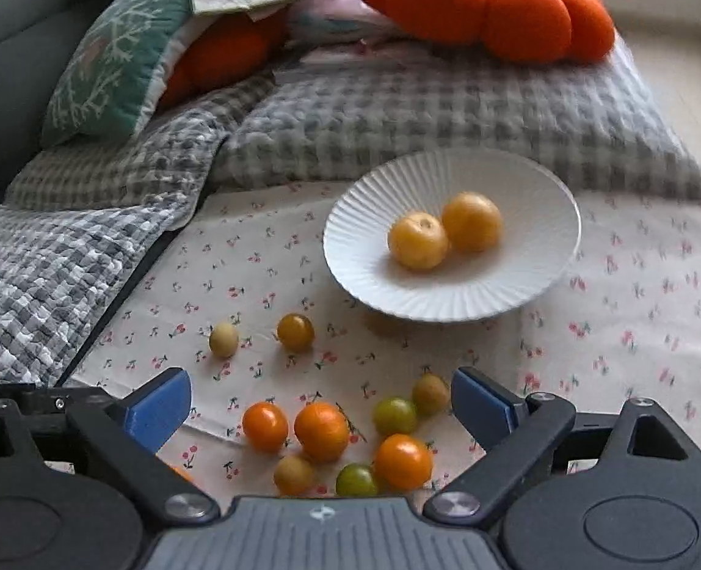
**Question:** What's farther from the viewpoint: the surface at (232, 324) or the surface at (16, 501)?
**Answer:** The surface at (232, 324).

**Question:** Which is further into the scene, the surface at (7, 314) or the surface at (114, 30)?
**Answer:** The surface at (114, 30).

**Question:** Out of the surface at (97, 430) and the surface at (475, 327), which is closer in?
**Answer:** The surface at (97, 430).

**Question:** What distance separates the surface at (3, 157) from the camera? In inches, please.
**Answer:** 26.5 in.

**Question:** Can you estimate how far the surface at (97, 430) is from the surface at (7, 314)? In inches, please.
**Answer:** 16.8 in.

